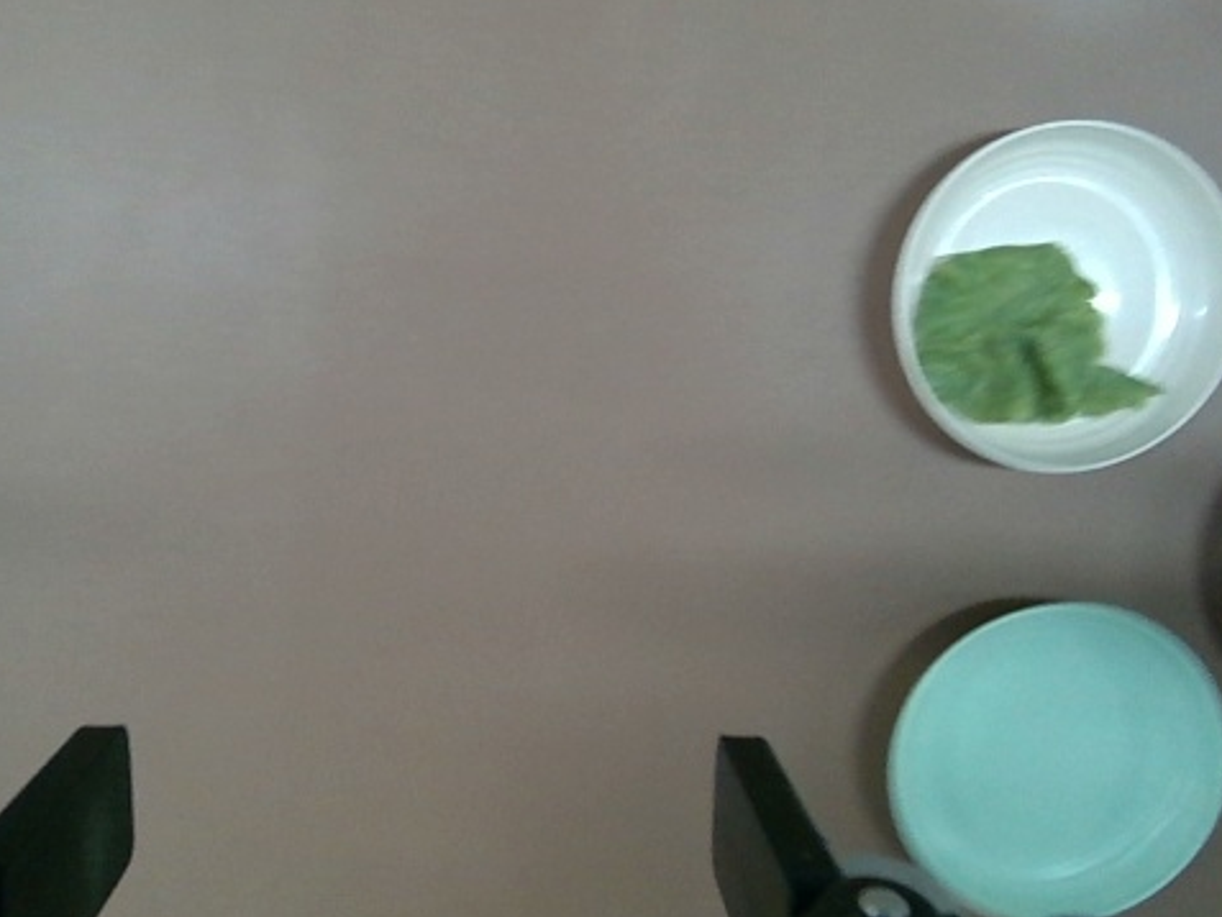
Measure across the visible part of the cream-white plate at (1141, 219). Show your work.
Real size ≈ 19.8 cm
Edge pixels: (1069, 121), (1069, 470)
Size in pixels = 470 − 121 = 349 px
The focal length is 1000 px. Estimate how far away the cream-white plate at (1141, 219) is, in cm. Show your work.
Distance = focal length × real size / size in pixels = 1000 × 19.8 / 349 = 56.7 cm
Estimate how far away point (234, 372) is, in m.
0.585
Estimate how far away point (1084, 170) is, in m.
0.565
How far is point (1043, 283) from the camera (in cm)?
56.8
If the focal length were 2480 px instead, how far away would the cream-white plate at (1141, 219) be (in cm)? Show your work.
Distance = focal length × real size / size in pixels = 2480 × 19.8 / 349 = 140.7 cm
